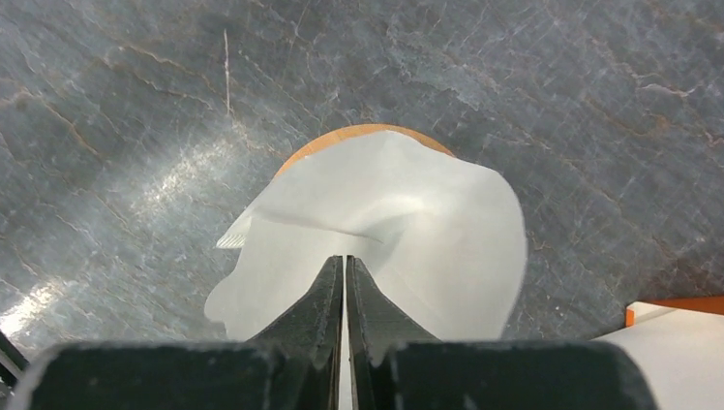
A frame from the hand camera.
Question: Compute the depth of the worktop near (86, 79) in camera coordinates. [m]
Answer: 0.339

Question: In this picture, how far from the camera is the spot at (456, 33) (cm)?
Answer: 33.8

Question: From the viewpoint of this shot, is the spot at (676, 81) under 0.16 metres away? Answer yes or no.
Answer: no

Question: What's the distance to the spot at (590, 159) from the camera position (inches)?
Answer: 13.8

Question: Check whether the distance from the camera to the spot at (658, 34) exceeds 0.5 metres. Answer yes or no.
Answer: no

